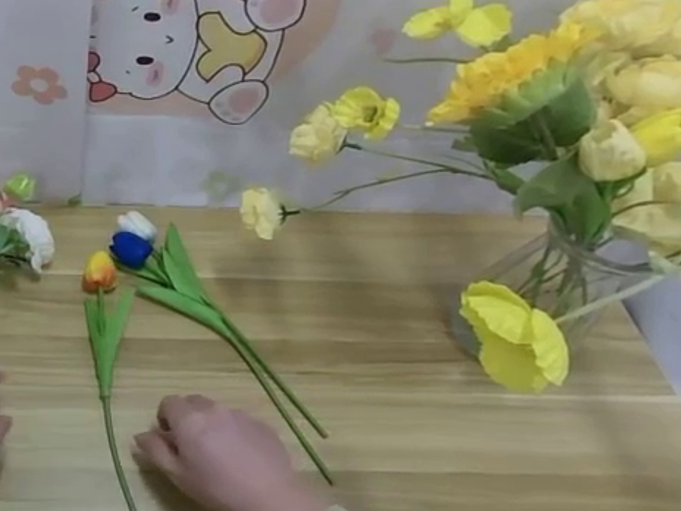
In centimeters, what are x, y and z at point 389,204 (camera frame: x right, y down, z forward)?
(5.1, -6.4, 84.4)

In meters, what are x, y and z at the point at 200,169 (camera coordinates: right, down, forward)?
(-0.144, -0.104, 0.735)

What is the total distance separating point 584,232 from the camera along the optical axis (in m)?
0.618

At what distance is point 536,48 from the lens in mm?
458

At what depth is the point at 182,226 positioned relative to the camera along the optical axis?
74.0 centimetres

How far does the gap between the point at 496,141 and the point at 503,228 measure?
15.42 inches

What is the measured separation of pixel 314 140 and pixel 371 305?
0.817ft

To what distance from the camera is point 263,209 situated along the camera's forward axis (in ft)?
2.020

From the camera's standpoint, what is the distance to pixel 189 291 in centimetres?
67.8

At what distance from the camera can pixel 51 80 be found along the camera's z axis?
561 millimetres

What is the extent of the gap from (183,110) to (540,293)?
15.08 inches

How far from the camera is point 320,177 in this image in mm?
780

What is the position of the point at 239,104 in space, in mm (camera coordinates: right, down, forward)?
(-92, -161, 665)

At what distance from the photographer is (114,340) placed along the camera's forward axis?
608 mm

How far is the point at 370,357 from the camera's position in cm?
70.7

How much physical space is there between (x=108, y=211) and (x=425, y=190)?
36.4 centimetres
